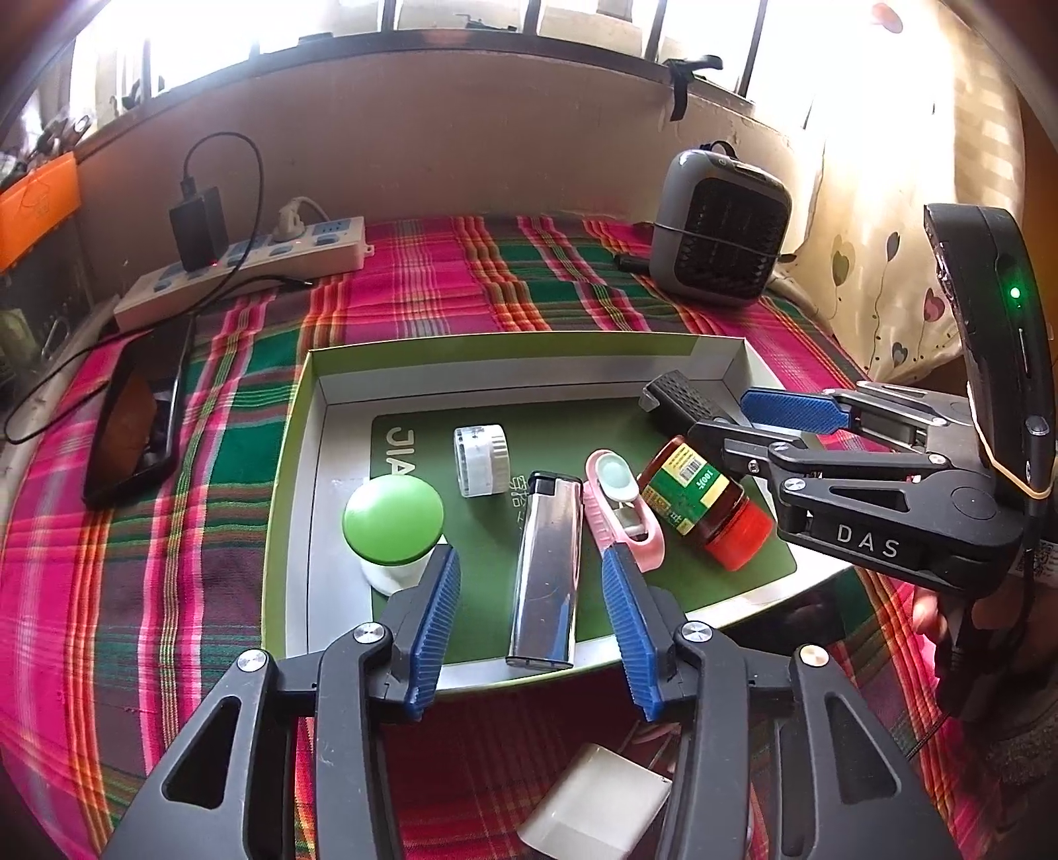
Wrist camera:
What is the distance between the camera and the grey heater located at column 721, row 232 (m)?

About 0.265 metres

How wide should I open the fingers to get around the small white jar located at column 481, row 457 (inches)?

About 0.8 inches

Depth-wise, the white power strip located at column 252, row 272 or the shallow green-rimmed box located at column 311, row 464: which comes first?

The shallow green-rimmed box

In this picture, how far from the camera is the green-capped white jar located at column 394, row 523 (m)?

About 0.119 metres

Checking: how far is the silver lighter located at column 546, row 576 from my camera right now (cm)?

About 13.7 centimetres

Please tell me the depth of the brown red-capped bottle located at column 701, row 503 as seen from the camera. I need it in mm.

About 145 millimetres

